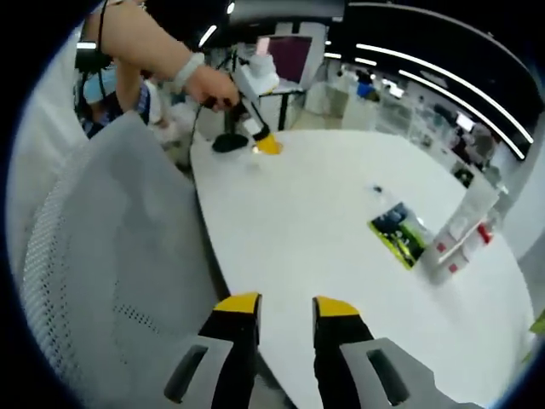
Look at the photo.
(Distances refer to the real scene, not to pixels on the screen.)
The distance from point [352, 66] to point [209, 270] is 552.4 centimeters.
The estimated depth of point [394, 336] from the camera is 16.4 centimeters.
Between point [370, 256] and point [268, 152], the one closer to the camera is point [370, 256].
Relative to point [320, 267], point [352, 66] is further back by 318.5 centimeters.
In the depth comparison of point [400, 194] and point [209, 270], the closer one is point [209, 270].
